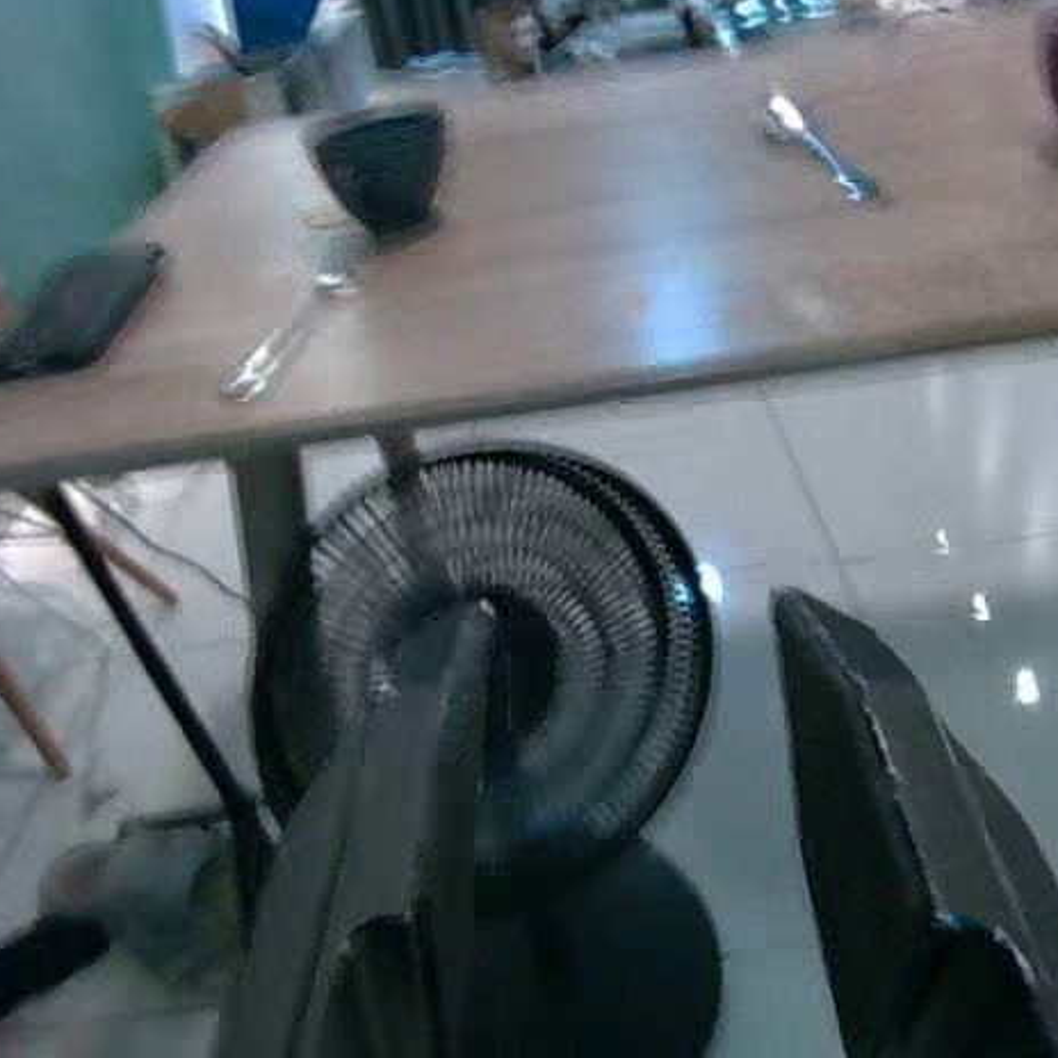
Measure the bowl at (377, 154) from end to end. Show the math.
True span: about 8.0 cm
Edges: (377, 108), (377, 235)
Apparent span = 235 - 108 = 127 px
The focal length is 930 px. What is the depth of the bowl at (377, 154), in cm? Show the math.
Depth = focal length * true span / apparent span = 930 * 8.0 / 127 = 58.6 cm
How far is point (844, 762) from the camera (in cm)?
8.3
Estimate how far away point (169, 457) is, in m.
0.419
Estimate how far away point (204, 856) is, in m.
0.979
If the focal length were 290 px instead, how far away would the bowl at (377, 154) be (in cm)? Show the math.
Depth = focal length * true span / apparent span = 290 * 8.0 / 127 = 18.3 cm
